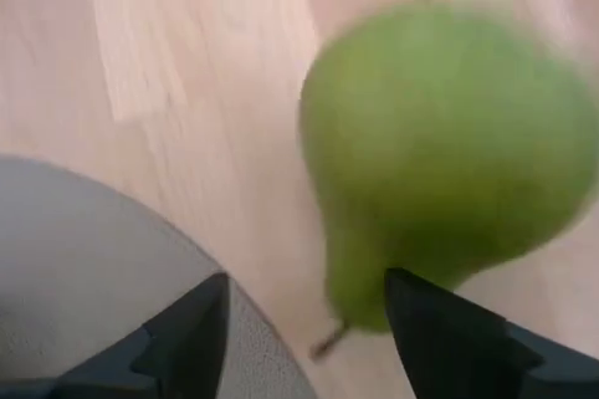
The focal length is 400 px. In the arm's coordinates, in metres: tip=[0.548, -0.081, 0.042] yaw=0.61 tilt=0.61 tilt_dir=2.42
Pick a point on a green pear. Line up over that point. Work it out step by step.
Green pear: at (443, 148)
Spot straight below the gripper: (316, 299)
Error right in the image: about 0.033 m
Error up in the image: about 0.030 m
Image right, in the arm's axes = (cos(yaw), sin(yaw)) = (cos(0.61), sin(0.61)) = (0.820, 0.573)
Image up, in the arm's axes = (-sin(yaw), cos(yaw)) = (-0.573, 0.820)
Move = error right * image right + error up * image up = 0.033 * (0.820, 0.573) + 0.030 * (-0.573, 0.820) = (0.010, 0.044) m
Target = tip + move = (0.548, -0.081) + (0.010, 0.044) = (0.558, -0.037) m
Length of the move = sqrt(0.010^2 + 0.044^2) = 0.045 m
Lined up already (within 0.02 m)? 0.045 >= 0.02, so no
